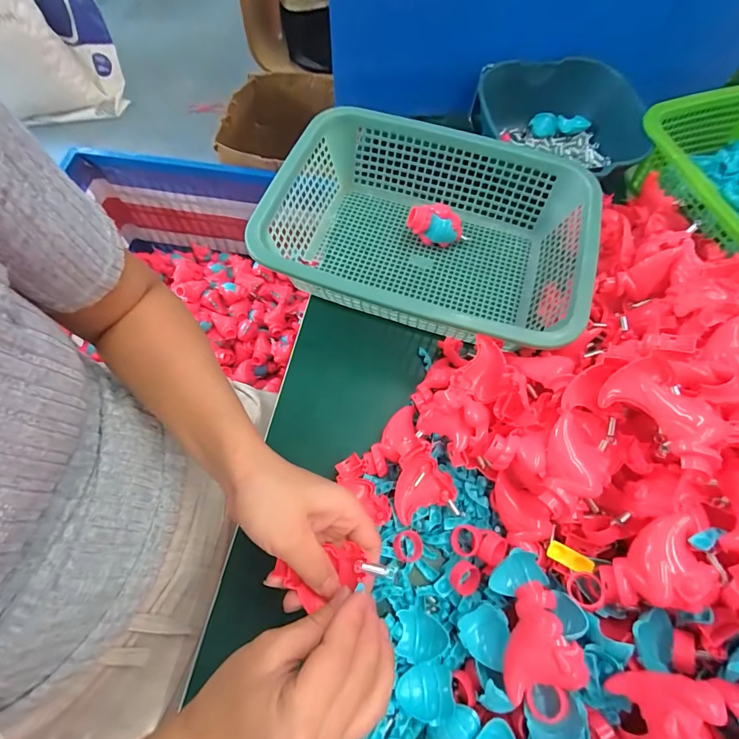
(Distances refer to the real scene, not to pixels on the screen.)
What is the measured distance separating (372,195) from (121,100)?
5.658 ft

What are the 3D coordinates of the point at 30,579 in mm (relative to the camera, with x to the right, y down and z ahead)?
(-229, 142, 270)

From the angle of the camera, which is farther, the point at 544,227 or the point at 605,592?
the point at 544,227

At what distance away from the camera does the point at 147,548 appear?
0.327m

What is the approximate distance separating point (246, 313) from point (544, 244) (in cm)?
70.2

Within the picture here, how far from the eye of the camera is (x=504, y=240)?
0.541m

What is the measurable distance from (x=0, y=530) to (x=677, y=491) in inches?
17.39

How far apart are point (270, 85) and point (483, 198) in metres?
0.960

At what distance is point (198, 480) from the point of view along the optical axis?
391mm

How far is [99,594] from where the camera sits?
29.6 cm

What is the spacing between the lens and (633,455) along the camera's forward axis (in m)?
0.323

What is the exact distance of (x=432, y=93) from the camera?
714mm

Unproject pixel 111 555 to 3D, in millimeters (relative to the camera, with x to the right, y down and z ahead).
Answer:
(-197, 142, 304)

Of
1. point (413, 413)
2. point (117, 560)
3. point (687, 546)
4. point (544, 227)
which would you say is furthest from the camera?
point (544, 227)

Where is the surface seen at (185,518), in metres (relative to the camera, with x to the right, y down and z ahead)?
(-0.171, 0.139, 0.371)

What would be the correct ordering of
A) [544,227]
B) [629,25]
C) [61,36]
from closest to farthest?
1. [544,227]
2. [629,25]
3. [61,36]

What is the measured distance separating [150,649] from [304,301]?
0.786 metres

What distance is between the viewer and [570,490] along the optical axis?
0.301 metres

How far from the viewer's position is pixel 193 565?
376mm

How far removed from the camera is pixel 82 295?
0.279 meters

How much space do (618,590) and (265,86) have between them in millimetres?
1401

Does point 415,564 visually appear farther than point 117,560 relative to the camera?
Yes
